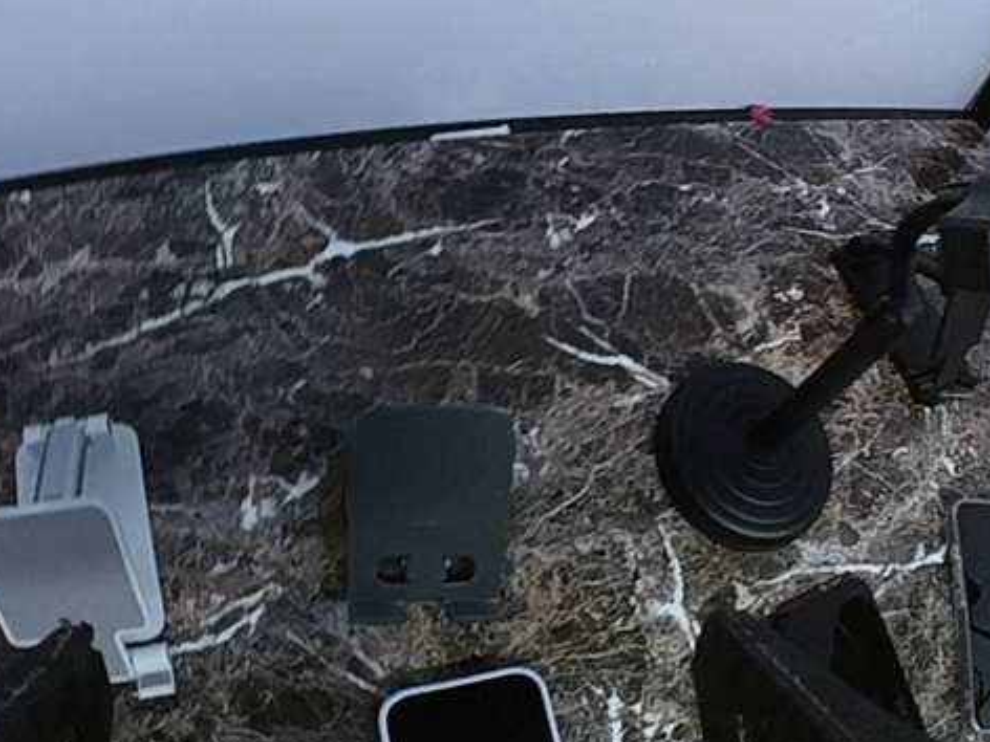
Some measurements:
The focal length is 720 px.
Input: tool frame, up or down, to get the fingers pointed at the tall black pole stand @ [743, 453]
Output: In gripper coordinates, the vertical direction toward the tall black pole stand @ [743, 453] is down.
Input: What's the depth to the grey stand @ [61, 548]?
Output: The distance from the camera to the grey stand @ [61, 548] comes out to 24.3 centimeters.
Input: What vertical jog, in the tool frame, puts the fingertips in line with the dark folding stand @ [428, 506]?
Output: The up/down move of the end effector in its own frame that lines it up with the dark folding stand @ [428, 506] is 11.4 centimeters down.
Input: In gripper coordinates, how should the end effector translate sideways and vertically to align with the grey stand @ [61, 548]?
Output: In the gripper frame, pointing the fingers straight at the grey stand @ [61, 548] calls for a shift of 12.9 centimeters left and 10.3 centimeters down.
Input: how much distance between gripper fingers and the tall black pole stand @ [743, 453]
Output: Distance from the fingertips to the tall black pole stand @ [743, 453]: 31.7 centimeters.
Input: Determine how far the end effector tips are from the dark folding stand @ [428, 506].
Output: The Euclidean distance from the gripper fingertips to the dark folding stand @ [428, 506] is 20.1 centimeters.
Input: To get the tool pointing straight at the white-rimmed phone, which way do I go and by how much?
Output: To aim the arm at the white-rimmed phone, jog it 3.1 centimeters right and 19.4 centimeters down.
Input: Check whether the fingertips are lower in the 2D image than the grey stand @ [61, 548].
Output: Yes.
